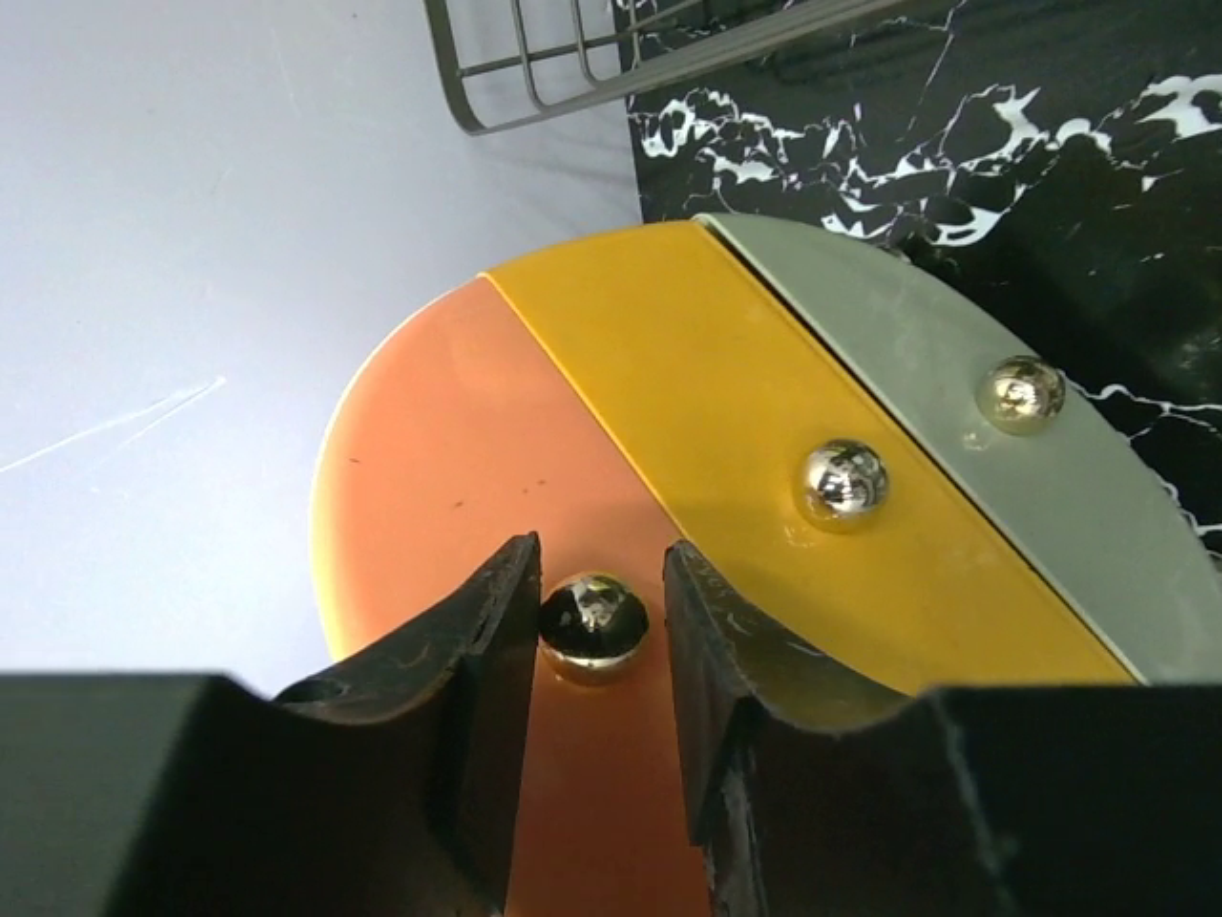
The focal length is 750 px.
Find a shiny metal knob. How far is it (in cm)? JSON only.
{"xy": [1020, 396], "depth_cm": 17.8}
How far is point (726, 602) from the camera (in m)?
0.111
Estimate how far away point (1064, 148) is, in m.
0.239
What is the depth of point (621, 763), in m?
0.128
